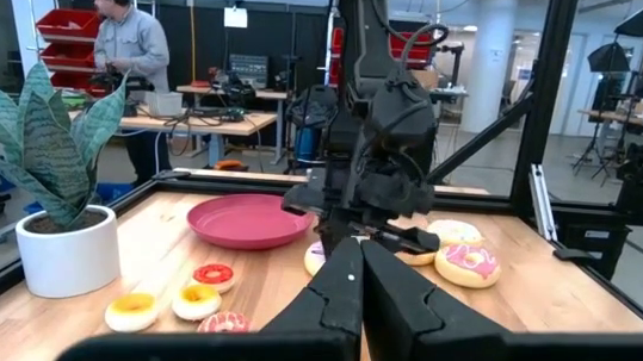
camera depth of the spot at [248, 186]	80.5 cm.
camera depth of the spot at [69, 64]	363.8 cm.
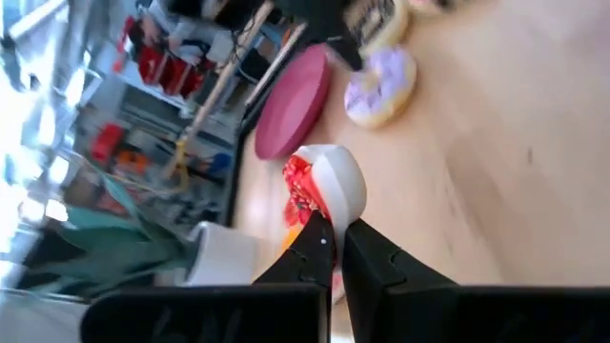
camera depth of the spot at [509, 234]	17.0 cm.
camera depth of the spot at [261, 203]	47.8 cm.
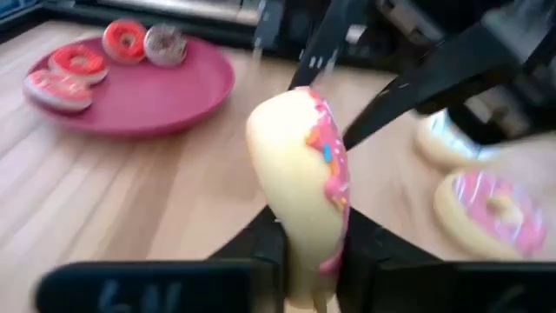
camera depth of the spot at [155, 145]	25.8 cm.
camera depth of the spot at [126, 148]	25.1 cm.
